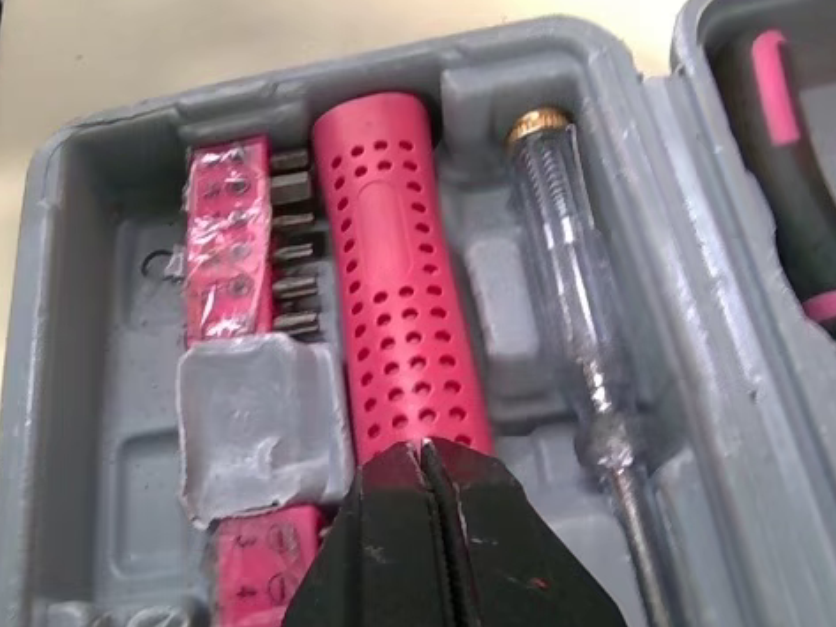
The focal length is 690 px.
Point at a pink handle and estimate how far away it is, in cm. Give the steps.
Pixel: (403, 283)
Edges: (338, 286), (450, 271)
Size in pixels = sqrt((450 - 338)**2 + (286 - 271)**2) = 113 px
True size ~ 2.0 cm
Distance = focal length * true size / size in pixels = 690 * 2.0 / 113 = 12.2 cm
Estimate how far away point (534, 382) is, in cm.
11.7
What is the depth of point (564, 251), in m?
0.12
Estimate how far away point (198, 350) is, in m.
0.12
